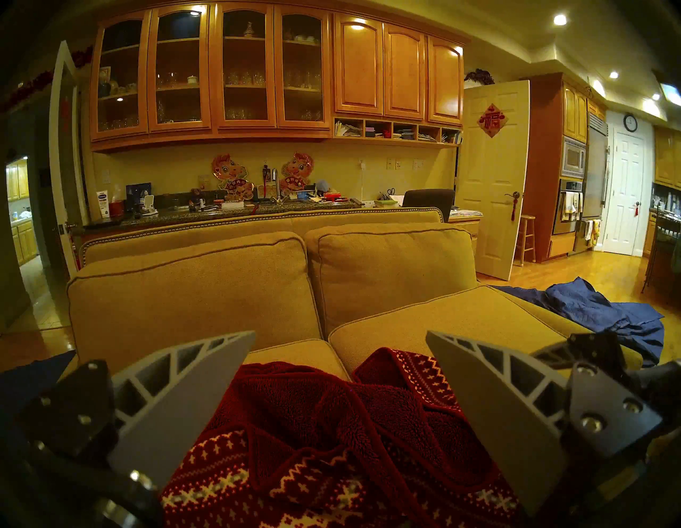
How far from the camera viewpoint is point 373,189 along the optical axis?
2460 mm

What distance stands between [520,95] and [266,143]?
236.1cm

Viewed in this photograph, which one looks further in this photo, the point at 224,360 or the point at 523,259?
the point at 523,259

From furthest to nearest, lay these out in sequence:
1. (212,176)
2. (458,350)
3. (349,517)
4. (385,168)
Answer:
(385,168), (212,176), (349,517), (458,350)

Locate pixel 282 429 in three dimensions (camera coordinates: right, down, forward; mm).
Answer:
(-83, 235, 348)

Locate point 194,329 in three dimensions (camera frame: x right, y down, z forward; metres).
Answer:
(-0.341, 0.151, 0.573)

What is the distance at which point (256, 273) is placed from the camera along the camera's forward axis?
25.71 inches

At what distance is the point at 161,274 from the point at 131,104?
5.390 ft

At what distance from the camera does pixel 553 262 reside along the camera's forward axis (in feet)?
10.083

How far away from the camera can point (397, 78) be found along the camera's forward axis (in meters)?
1.962

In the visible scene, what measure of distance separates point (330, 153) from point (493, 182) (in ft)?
5.502

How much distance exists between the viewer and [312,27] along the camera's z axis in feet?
5.364

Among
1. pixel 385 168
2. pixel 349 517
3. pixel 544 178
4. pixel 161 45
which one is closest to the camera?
pixel 349 517

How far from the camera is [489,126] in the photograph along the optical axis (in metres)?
2.391

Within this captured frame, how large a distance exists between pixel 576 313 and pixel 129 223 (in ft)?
10.363

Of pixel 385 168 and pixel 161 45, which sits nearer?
pixel 161 45

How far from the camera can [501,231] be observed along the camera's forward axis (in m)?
2.537

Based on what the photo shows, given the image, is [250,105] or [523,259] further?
[523,259]

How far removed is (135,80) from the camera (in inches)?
52.83

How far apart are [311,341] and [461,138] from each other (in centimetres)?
290.0

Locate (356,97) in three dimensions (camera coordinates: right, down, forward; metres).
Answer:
(0.124, -1.299, 1.896)

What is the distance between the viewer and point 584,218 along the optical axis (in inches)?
124.24

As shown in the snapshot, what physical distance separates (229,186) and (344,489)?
7.118 feet
